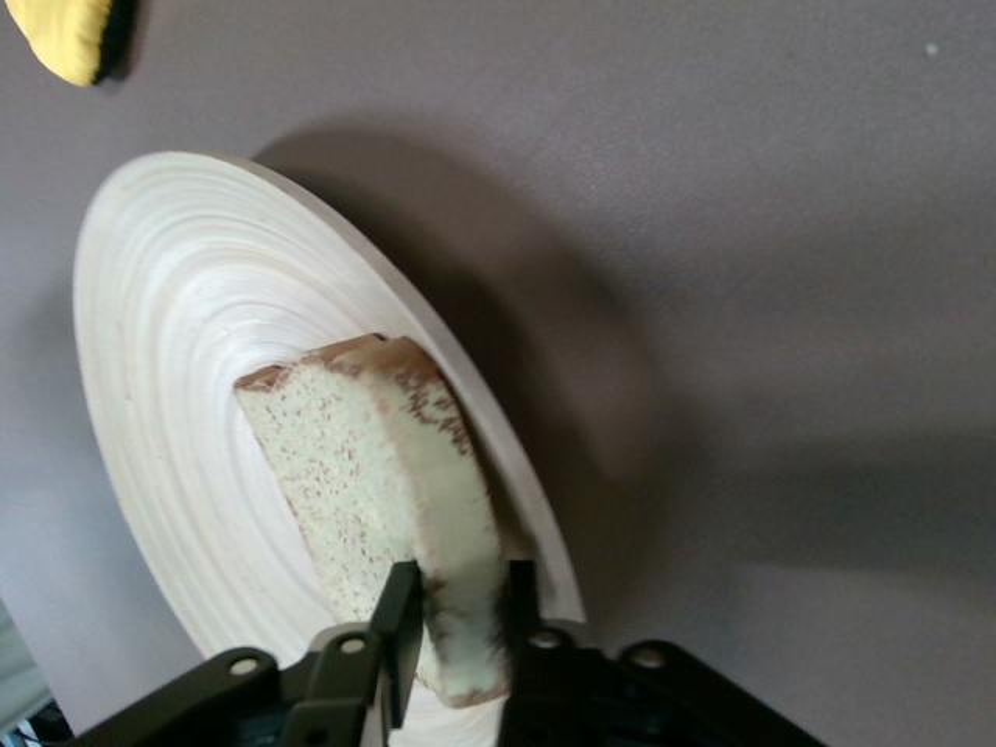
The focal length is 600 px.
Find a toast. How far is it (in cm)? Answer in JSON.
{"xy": [374, 484], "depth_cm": 16.0}
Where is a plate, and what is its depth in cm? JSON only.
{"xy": [171, 358], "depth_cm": 27.8}
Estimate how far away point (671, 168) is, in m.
0.14
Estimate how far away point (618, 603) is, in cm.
20.0
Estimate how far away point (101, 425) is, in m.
0.32
